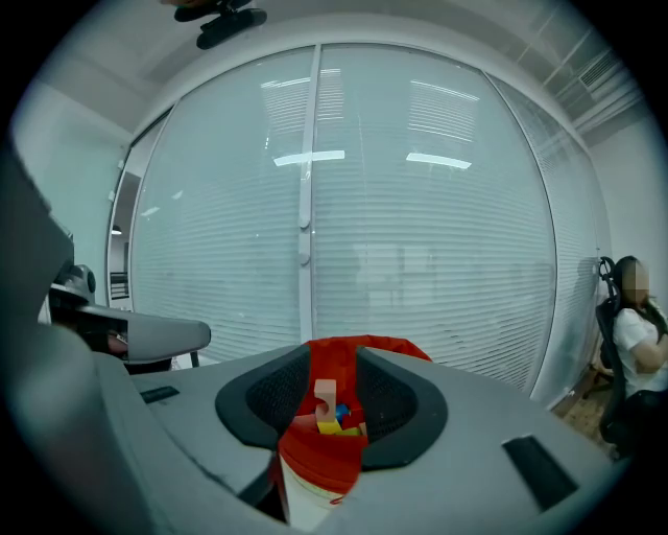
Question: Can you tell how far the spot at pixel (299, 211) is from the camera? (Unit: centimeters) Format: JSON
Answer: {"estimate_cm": 42.1}

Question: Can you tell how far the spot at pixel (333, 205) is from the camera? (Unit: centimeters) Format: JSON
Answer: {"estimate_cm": 41.0}

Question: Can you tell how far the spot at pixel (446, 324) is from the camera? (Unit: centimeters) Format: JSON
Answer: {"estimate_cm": 38.2}

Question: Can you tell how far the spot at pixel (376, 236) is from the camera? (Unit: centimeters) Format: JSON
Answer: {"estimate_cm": 40.1}

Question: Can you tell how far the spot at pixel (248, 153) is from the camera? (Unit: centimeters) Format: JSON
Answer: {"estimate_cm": 43.8}

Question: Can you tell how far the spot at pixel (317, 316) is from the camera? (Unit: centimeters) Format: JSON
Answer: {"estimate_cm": 41.0}

